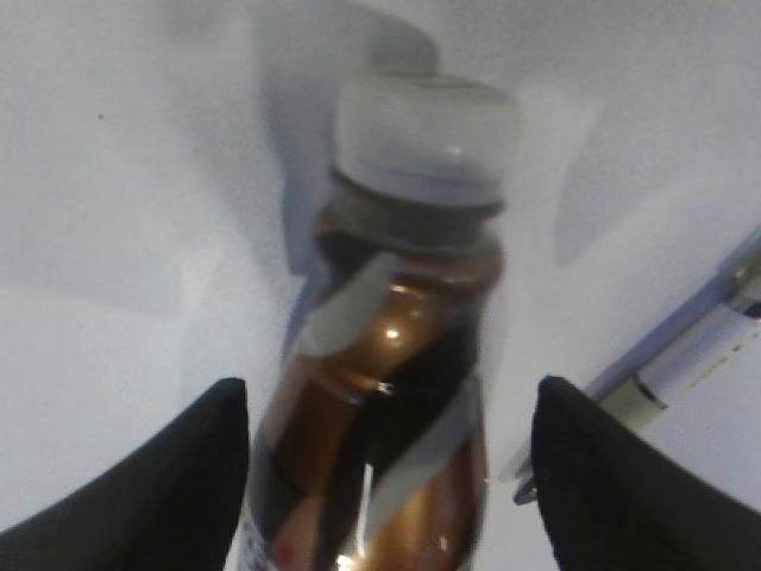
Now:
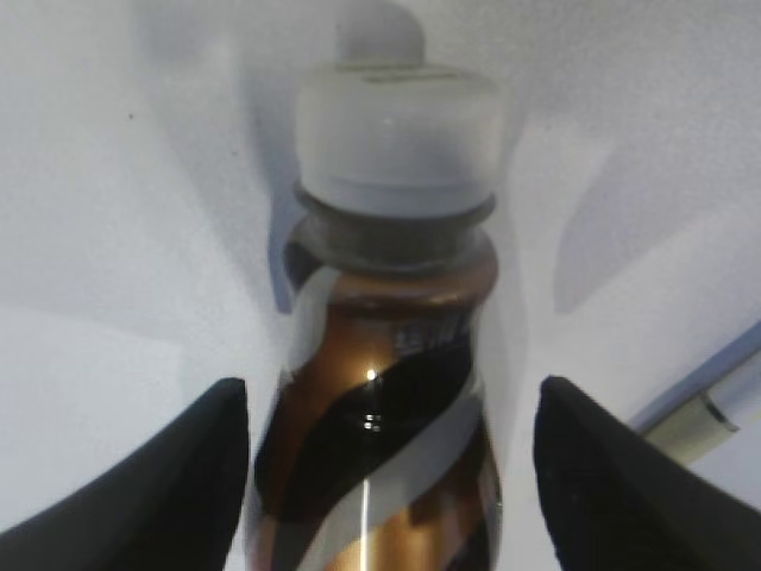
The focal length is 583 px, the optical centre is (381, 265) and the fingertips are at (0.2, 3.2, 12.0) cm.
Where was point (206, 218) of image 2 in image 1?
[219, 194]
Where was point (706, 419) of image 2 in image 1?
[640, 399]
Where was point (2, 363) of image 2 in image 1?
[1, 345]
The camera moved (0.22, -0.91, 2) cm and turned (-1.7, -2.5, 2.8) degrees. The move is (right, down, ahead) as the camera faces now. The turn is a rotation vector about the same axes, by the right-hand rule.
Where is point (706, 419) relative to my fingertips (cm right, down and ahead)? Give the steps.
In image 1: (640, 399)
Lens distortion: small
Without the rotation = (640, 399) rotated by (1.7, 2.5, -2.8) degrees = (675, 370)
Parallax in y = 370 - 419 = -49 px
Pixels from centre = 370 - 265 = 105 px
Depth = (focal length * move down - pixels from centre * move ahead) / parallax = (583 * (-0.91) - 105 * 2) / (-49) = (-530.53 - 210) / (-49) = -740.53 / (-49) = 15.1 cm
Right of the camera = (x - centre x) * depth / focal length = (706 - 381) * 15.1 / 583 = 8.4 cm
Down from the camera = (y - centre y) * depth / focal length = (419 - 265) * 15.1 / 583 = 4.0 cm
Offset = (right, down, depth) - fingertips = (8.4, 4.0, 15.1) - (0.2, 3.2, 12.0) = (8.2, 0.8, 3.1) cm
Between the fingers? no
